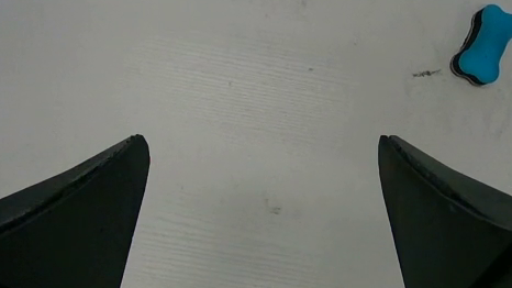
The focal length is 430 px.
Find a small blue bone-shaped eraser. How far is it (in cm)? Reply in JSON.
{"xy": [477, 58], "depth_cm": 38.7}
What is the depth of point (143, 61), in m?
0.388
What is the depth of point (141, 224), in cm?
37.2
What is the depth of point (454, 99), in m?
0.401
